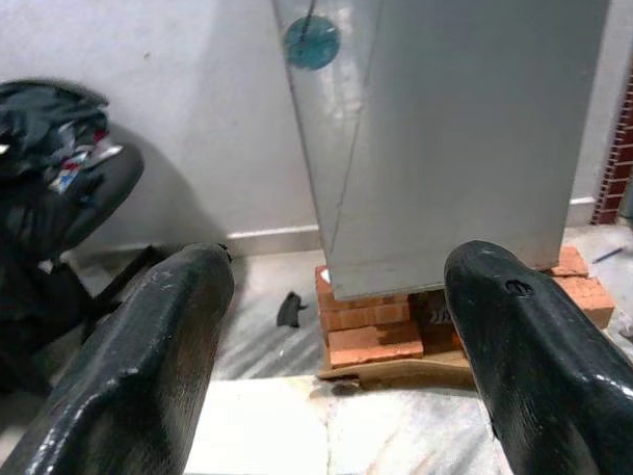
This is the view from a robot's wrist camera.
(1) What distance separates the spot at column 404, row 340 from the camera (cm)?
Solution: 91.1 centimetres
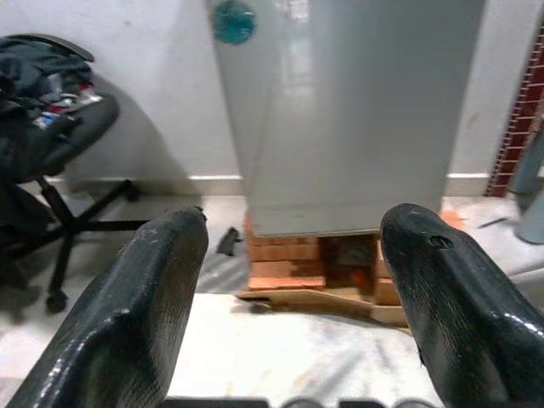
(2) What distance separates the spot at column 455, row 121 from the camera (cm)?
Solution: 63.5 centimetres
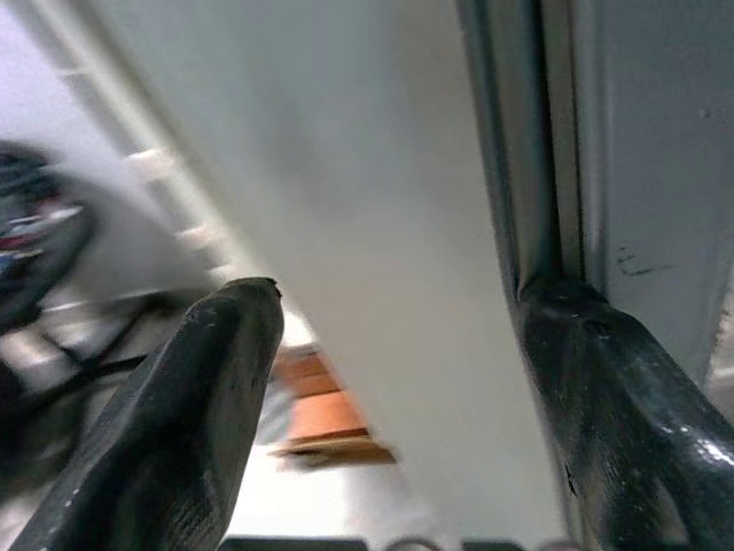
(3) What distance separates the spot at column 570, row 168 from the camera (cm)?
Solution: 8.2 centimetres
